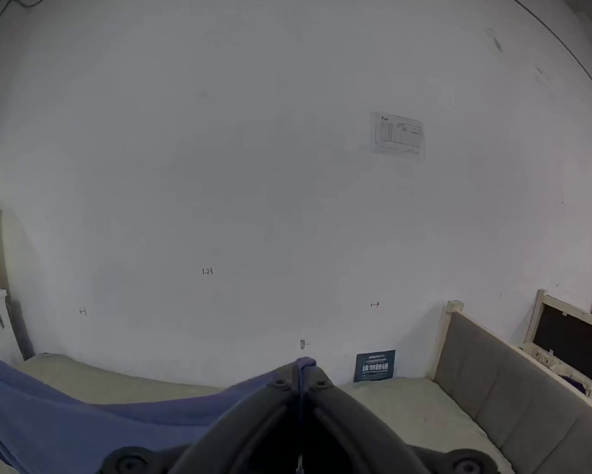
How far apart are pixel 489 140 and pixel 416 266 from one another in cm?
68.7

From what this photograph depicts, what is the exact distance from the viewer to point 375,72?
758 mm

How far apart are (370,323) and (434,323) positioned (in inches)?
11.60

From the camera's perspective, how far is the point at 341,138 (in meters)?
0.780

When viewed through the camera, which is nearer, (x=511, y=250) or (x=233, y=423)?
(x=233, y=423)

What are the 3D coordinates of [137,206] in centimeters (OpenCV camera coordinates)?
(-56.8, -12.1, 75.8)

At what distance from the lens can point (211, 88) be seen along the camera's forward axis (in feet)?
2.417

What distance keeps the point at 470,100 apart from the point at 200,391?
5.385 ft

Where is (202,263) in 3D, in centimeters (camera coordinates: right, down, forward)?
(-32.1, 8.7, 79.0)

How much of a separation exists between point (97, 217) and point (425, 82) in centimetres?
139.2

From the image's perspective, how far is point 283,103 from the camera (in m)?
0.758

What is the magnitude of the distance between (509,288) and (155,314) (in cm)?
159.5

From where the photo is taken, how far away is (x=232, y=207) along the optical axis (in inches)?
30.74

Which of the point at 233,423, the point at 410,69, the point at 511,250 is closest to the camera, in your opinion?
the point at 233,423

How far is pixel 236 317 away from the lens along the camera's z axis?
81.3 cm

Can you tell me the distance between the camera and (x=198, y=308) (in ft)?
2.629

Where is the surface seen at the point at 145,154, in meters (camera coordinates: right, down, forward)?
(-0.541, -0.309, 0.743)

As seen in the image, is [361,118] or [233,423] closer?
[233,423]

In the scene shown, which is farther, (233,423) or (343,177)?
(343,177)

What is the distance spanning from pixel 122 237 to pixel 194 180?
1.164 ft

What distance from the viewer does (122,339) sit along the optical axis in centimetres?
78.6

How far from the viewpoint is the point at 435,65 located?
75.9 centimetres

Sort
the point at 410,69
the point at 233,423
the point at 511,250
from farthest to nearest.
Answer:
the point at 511,250 > the point at 410,69 > the point at 233,423
